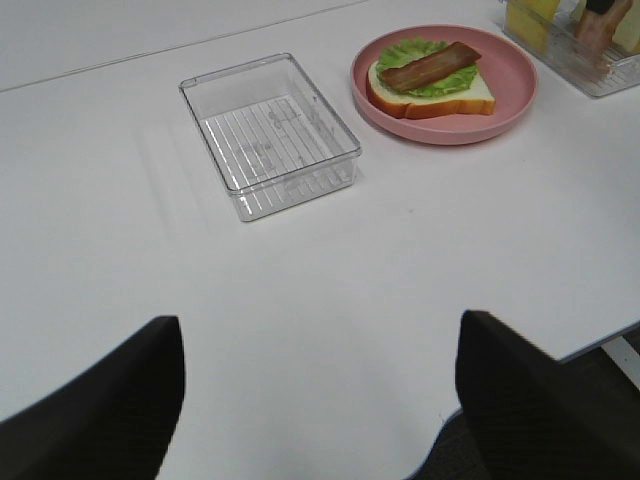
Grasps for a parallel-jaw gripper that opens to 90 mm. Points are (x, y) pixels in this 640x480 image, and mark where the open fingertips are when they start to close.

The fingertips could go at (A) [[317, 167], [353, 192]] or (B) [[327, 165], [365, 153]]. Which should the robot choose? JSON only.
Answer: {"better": "A", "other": "off_balance"}

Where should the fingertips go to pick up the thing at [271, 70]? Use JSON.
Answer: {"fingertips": [[191, 148], [215, 143]]}

